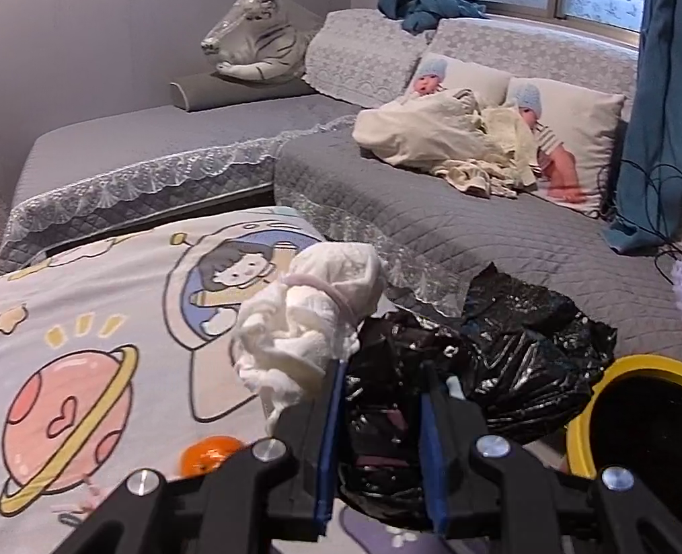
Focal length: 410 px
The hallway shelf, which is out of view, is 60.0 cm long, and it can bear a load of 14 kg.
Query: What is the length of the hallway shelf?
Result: The hallway shelf is 60.0 cm long.
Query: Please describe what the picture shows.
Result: The picture shows a gripper over a surface with a cartoon space-themed cover, holding crumpled black plastic near a bundle of white cloth, with a grey quilted sofa and printed cushions behind.
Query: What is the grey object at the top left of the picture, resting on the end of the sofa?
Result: It is a grey cushion or plush item printed with the likeness of a horse's head.
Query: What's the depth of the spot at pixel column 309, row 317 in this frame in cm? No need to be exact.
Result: 13
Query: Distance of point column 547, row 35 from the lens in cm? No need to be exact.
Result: 116
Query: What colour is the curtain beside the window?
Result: The curtain is blue.
